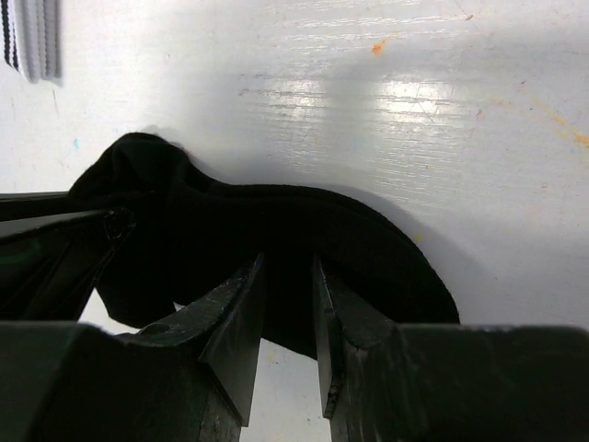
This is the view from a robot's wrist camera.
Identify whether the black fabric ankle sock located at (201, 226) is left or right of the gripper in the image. Left.
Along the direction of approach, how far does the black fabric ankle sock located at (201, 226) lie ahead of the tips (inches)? 1.0 inches.
